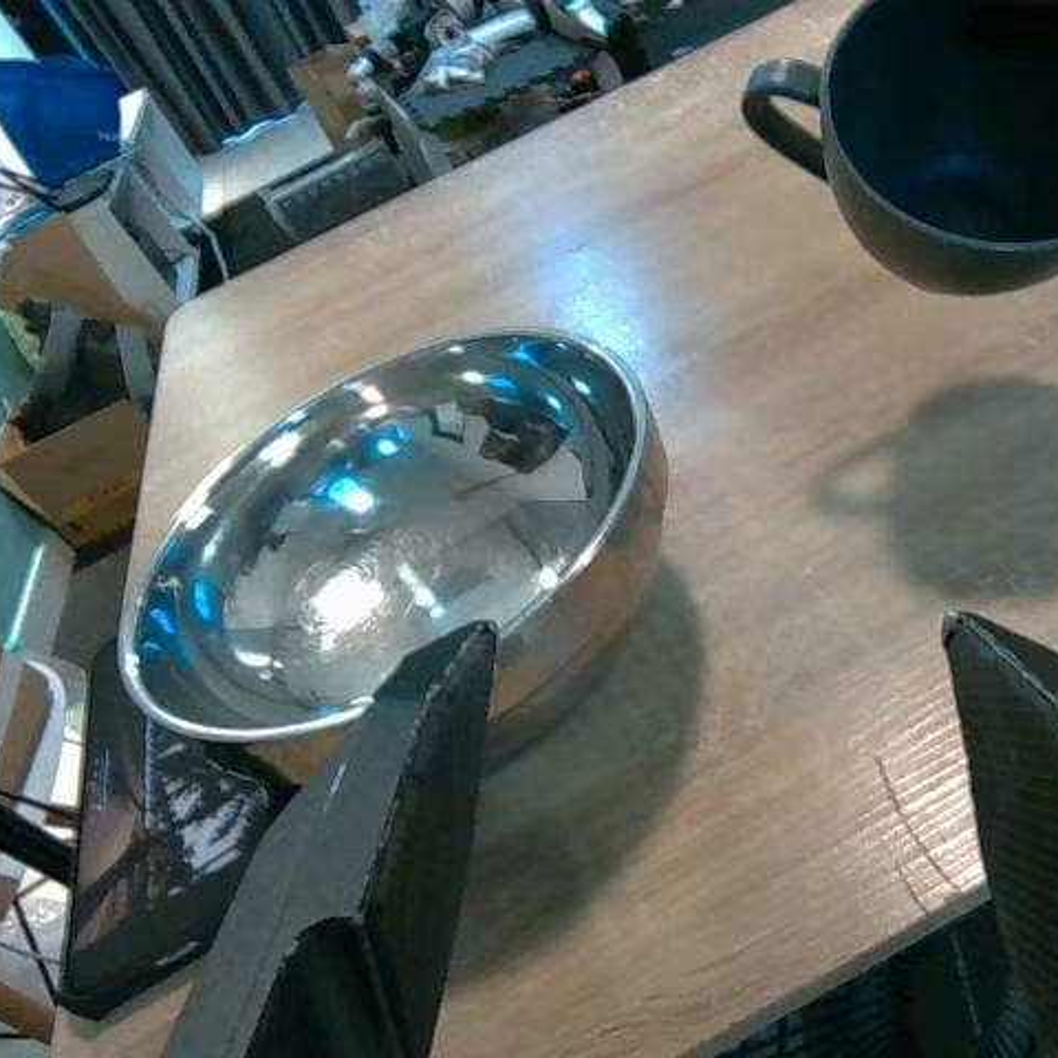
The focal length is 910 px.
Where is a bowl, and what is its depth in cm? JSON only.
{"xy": [397, 532], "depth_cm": 32.2}
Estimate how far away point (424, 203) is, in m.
0.69
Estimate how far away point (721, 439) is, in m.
0.37
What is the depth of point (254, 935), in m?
0.06
